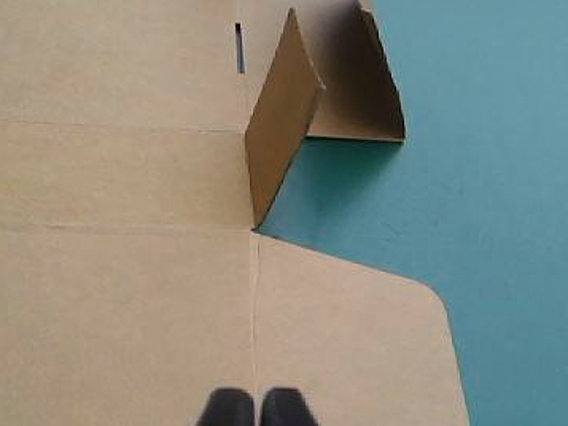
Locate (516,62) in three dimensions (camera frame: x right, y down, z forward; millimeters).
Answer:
(163, -106, 568)

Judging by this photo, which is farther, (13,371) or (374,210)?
(374,210)

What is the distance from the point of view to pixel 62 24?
52.8 centimetres

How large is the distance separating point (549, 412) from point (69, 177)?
0.908 ft

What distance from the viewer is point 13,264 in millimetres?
390

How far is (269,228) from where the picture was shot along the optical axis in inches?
17.01

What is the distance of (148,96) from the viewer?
491mm

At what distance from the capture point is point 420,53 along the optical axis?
1.843ft

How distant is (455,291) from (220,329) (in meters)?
0.128

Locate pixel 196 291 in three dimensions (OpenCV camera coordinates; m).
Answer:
(-0.044, 0.040, 0.395)

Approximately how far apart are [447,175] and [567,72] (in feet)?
0.503

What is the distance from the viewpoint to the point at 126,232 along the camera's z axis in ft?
1.357

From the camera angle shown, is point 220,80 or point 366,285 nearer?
point 366,285

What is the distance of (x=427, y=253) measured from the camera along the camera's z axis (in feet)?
1.427

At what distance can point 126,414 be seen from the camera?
13.55 inches

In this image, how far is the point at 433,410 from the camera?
0.369m

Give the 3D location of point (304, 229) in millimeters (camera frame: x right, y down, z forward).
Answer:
(11, 9, 434)

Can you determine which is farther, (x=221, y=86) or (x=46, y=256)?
(x=221, y=86)

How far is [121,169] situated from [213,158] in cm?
5.4

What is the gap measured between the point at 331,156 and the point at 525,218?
0.118 m

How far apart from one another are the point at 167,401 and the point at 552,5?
0.450m
